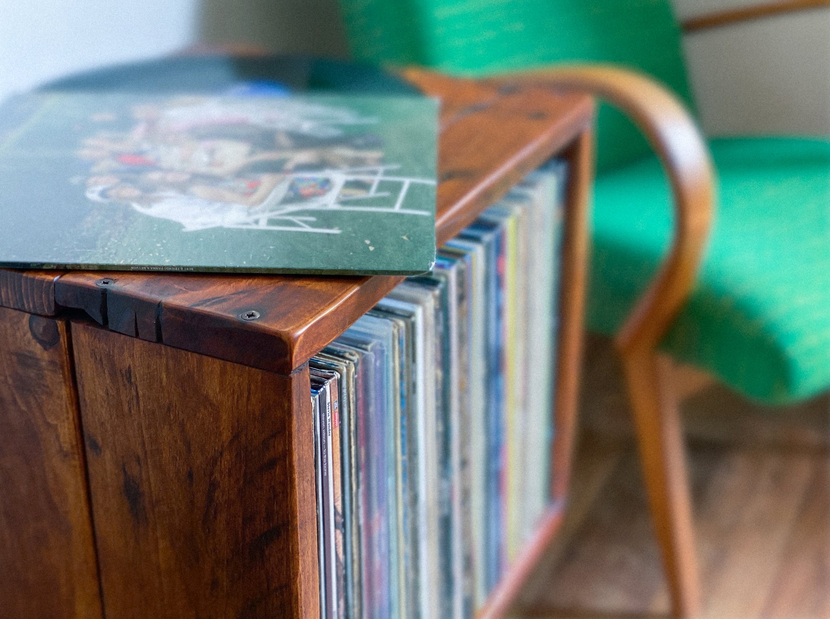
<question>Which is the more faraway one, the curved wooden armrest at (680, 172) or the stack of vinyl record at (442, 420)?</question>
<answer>the curved wooden armrest</answer>
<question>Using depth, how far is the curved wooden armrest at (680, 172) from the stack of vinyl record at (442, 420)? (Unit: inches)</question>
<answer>approximately 14.0 inches</answer>
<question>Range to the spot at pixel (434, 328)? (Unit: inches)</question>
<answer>approximately 34.9 inches</answer>
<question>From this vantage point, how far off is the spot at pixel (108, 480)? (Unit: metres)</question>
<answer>approximately 0.788 metres</answer>
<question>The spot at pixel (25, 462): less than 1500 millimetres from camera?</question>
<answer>yes</answer>
